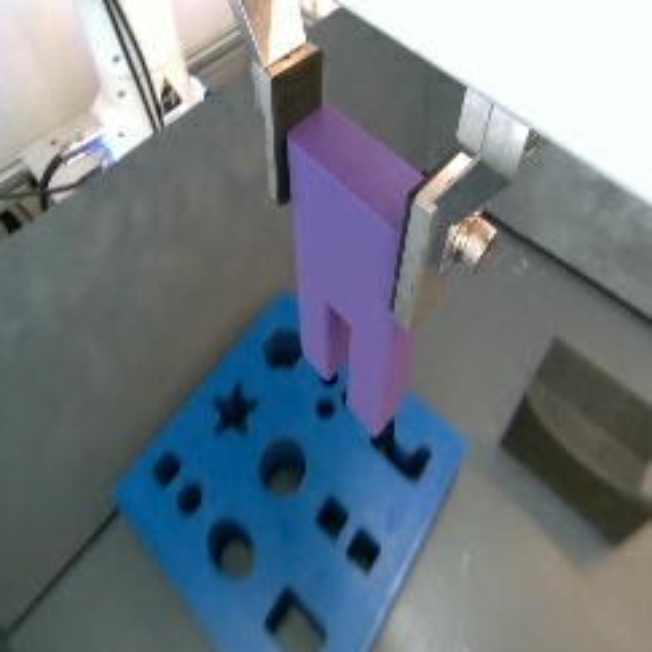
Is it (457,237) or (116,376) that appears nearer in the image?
(457,237)

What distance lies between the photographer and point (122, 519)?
1.336ft

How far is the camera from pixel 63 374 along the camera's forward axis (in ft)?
1.25

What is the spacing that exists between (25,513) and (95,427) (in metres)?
0.07

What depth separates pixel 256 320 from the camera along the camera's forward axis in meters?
0.49

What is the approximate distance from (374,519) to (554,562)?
0.17 metres

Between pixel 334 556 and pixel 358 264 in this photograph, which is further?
pixel 334 556

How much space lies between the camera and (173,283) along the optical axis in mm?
436

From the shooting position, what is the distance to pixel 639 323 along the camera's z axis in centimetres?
50.4

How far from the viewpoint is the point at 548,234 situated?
550mm

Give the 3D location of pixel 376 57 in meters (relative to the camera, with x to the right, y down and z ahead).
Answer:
(0.071, -0.280, 0.580)

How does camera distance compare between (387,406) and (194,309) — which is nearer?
(387,406)

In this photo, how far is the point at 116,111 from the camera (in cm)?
53.8

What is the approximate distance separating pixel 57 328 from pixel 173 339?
0.10m

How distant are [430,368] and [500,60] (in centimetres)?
42.6

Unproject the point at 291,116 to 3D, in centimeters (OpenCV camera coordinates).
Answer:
(-1.2, -5.5, 14.6)

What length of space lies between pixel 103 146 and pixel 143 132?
8.9 centimetres

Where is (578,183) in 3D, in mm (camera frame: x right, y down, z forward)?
(322, -136, 534)

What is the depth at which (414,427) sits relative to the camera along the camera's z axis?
39.3 cm

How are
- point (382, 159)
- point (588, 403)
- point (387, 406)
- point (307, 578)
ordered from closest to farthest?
1. point (382, 159)
2. point (387, 406)
3. point (307, 578)
4. point (588, 403)

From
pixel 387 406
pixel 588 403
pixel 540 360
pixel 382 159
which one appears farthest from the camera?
pixel 540 360

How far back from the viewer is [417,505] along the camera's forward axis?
359 millimetres

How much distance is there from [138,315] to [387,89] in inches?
16.01
